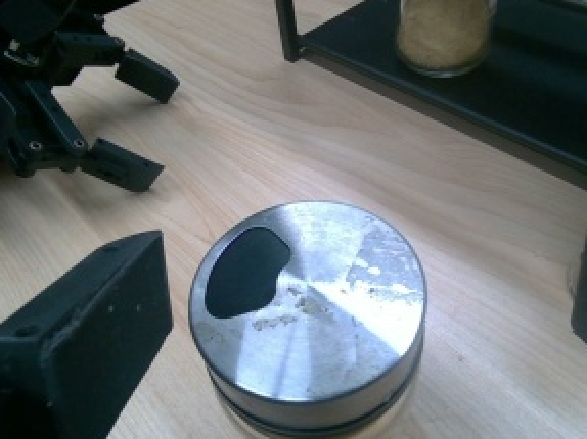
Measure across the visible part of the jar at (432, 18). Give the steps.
True span ≈ 6.2 cm
Endpoints: (401, 14), (490, 26)
Span in pixels = sqrt((490 - 401)^2 + (26 - 14)^2) = 90 px
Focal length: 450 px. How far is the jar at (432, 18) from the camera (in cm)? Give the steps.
Distance = focal length * true span / span in pixels = 450 * 6.2 / 90 = 31.0 cm
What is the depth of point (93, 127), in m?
0.30
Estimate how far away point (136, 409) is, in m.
0.18
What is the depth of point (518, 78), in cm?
30.4
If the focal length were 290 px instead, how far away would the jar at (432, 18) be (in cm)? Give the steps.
Distance = focal length * true span / span in pixels = 290 * 6.2 / 90 = 20.0 cm
